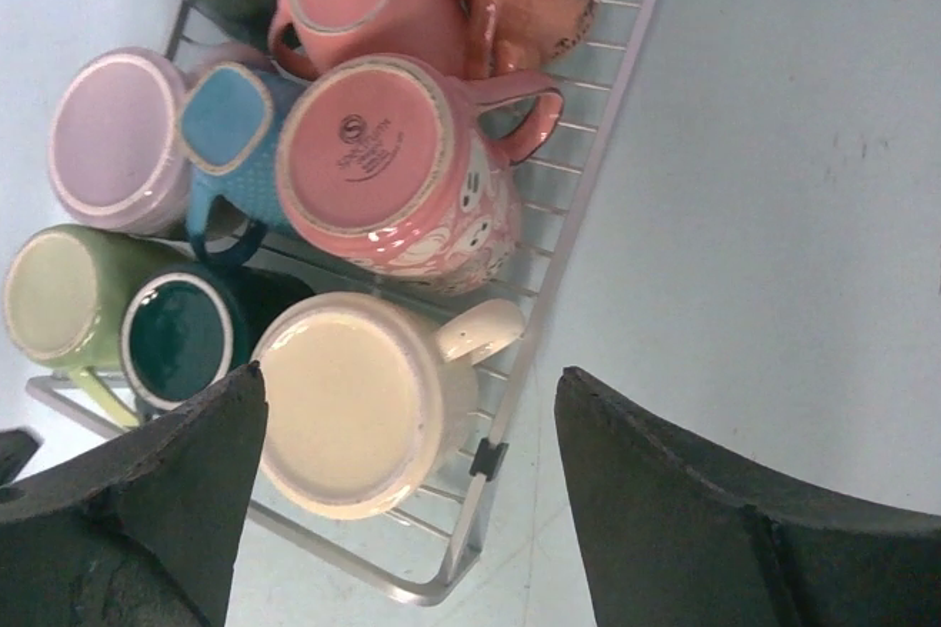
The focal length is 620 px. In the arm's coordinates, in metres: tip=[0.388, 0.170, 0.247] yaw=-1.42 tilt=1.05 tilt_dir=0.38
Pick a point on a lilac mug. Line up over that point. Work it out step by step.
Lilac mug: pixel (112, 137)
Where the gripper would land: (557, 377)
Error right in the picture ≈ -0.217 m
Error up in the picture ≈ 0.131 m
Picture right, in the arm's axes = (cos(yaw), sin(yaw)) = (cos(-1.42), sin(-1.42)) = (0.150, -0.989)
Picture up, in the arm's axes = (-sin(yaw), cos(yaw)) = (0.989, 0.150)
Move = error right × picture right + error up × picture up = -0.217 × (0.150, -0.989) + 0.131 × (0.989, 0.150) = (0.097, 0.234) m
Target = tip + move = (0.388, 0.170) + (0.097, 0.234) = (0.485, 0.404) m
Distance to move = √(0.097² + 0.234²) = 0.253 m
Lined up before moving (within 0.02 m)? 0.253 ≥ 0.02, so no
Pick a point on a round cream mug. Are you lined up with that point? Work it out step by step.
Round cream mug: pixel (354, 407)
Where the gripper would land: (557, 377)
Error right in the picture ≈ -0.069 m
Error up in the picture ≈ -0.013 m
Picture right, in the arm's axes = (cos(yaw), sin(yaw)) = (cos(-1.42), sin(-1.42)) = (0.150, -0.989)
Picture up, in the arm's axes = (-sin(yaw), cos(yaw)) = (0.989, 0.150)
Move = error right × picture right + error up × picture up = -0.069 × (0.150, -0.989) + (-0.013) × (0.989, 0.150) = (-0.023, 0.066) m
Target = tip + move = (0.388, 0.170) + (-0.023, 0.066) = (0.365, 0.236) m
Distance to move = √((-0.023)² + 0.066²) = 0.070 m
Lined up (within 0.02 m)? 0.070 ≥ 0.02, so no
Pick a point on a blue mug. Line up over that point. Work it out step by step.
Blue mug: pixel (233, 129)
Where the gripper would land: (557, 377)
Error right in the picture ≈ -0.122 m
Error up in the picture ≈ 0.115 m
Picture right, in the arm's axes = (cos(yaw), sin(yaw)) = (cos(-1.42), sin(-1.42)) = (0.150, -0.989)
Picture up, in the arm's axes = (-sin(yaw), cos(yaw)) = (0.989, 0.150)
Move = error right × picture right + error up × picture up = -0.122 × (0.150, -0.989) + 0.115 × (0.989, 0.150) = (0.095, 0.138) m
Target = tip + move = (0.388, 0.170) + (0.095, 0.138) = (0.483, 0.308) m
Distance to move = √(0.095² + 0.138²) = 0.168 m
Lined up before moving (within 0.02 m)? 0.168 ≥ 0.02, so no
